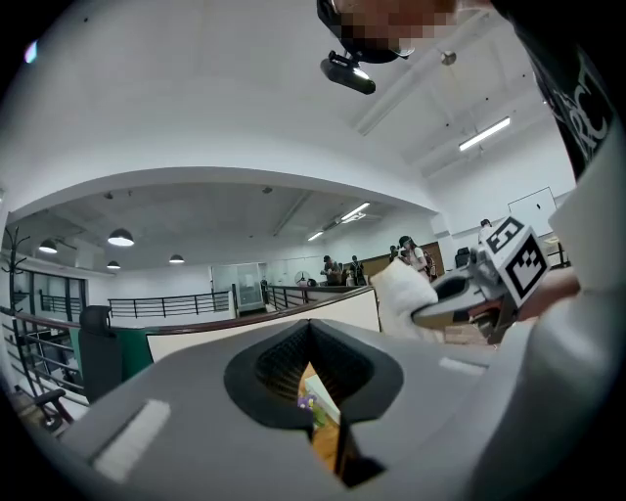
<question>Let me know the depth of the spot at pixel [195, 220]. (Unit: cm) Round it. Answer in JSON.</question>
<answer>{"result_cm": 283}</answer>
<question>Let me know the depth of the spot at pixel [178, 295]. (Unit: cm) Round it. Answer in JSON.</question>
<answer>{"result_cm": 306}</answer>
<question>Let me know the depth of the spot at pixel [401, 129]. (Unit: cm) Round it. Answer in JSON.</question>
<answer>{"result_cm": 207}</answer>
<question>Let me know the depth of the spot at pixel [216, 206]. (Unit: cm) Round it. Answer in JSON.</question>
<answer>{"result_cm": 264}</answer>
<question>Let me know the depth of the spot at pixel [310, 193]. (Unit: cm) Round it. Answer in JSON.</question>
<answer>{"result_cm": 312}</answer>
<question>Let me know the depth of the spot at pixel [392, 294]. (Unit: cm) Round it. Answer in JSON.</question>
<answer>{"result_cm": 19}</answer>
